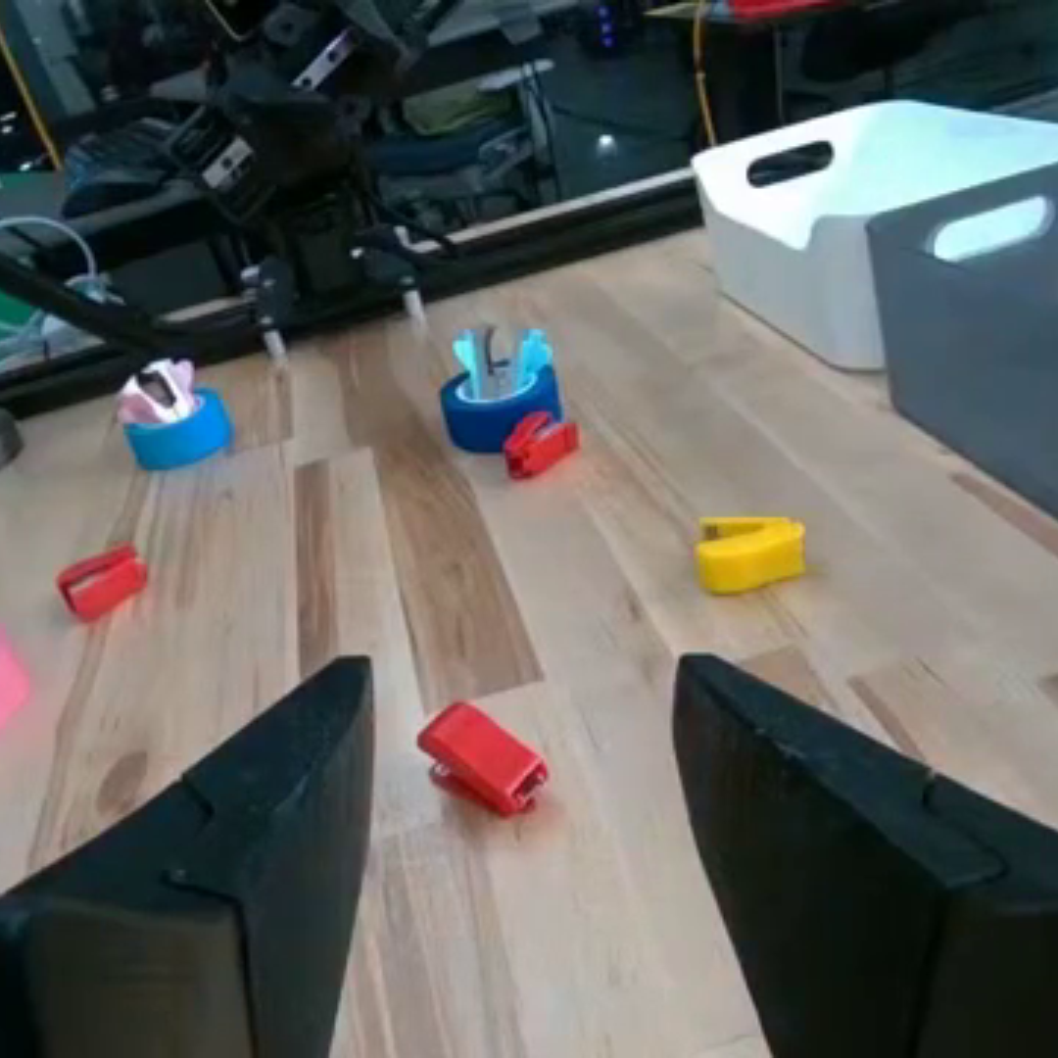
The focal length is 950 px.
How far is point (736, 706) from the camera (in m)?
0.089
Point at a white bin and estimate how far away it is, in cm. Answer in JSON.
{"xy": [921, 151], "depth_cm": 55.5}
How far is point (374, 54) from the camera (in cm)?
50.6
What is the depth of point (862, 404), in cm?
43.7
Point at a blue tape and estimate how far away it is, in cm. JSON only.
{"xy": [171, 445], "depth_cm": 55.4}
